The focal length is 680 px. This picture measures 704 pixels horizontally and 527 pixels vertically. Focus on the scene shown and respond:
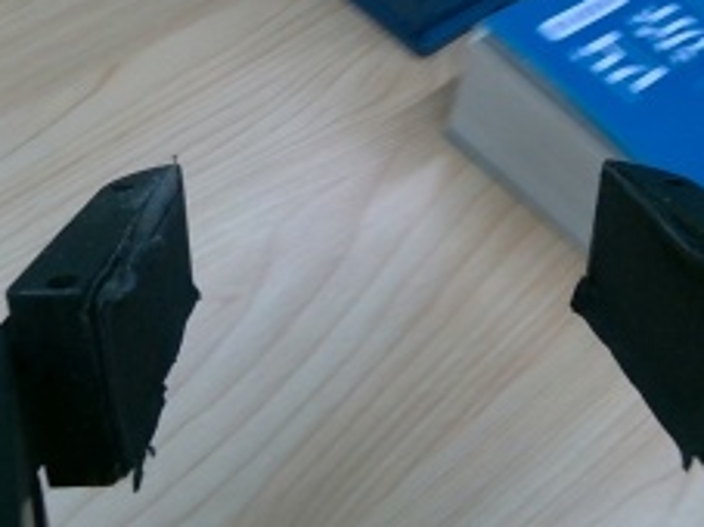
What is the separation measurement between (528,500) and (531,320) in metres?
0.055

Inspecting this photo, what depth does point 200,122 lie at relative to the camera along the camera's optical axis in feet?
0.812

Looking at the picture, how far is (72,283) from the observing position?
72mm

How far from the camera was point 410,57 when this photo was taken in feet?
0.885

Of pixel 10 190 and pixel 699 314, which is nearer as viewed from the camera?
pixel 699 314

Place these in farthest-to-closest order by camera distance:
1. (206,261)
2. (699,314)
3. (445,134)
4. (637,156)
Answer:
1. (445,134)
2. (206,261)
3. (637,156)
4. (699,314)

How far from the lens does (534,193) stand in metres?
0.232

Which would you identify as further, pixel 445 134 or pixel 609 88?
pixel 445 134

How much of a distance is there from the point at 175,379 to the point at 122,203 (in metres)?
0.123

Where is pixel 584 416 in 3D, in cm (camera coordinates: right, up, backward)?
(7.0, -4.6, -20.4)

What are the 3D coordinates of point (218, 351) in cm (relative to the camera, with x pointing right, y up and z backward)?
(-4.1, -2.7, -20.6)

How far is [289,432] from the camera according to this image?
196 mm

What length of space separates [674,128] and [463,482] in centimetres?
12.3

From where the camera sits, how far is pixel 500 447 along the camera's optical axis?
19.8 cm

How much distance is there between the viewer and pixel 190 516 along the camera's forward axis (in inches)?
7.23

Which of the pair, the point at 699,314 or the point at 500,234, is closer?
the point at 699,314

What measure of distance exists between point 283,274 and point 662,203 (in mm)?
147

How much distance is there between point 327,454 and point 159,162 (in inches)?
4.62

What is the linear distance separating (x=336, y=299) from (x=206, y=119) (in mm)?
87

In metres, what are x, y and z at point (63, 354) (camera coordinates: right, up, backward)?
(-0.030, -0.010, -0.071)

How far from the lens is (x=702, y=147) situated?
201 mm

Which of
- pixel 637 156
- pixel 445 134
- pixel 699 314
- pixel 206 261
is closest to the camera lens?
pixel 699 314

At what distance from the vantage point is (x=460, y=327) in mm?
215
